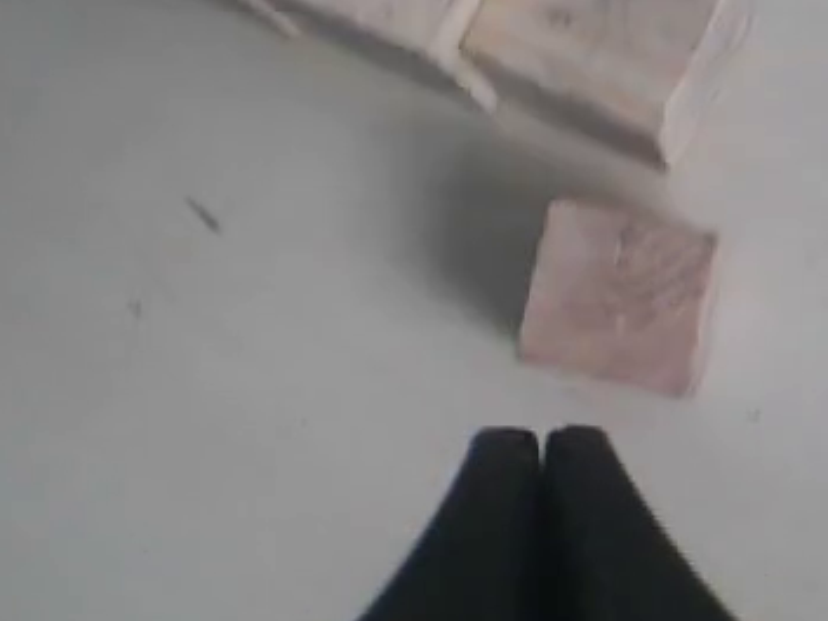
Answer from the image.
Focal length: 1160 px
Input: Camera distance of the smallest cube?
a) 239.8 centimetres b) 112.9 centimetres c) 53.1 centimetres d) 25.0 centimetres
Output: d) 25.0 centimetres
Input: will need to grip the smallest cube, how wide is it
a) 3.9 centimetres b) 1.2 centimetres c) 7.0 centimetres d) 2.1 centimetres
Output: a) 3.9 centimetres
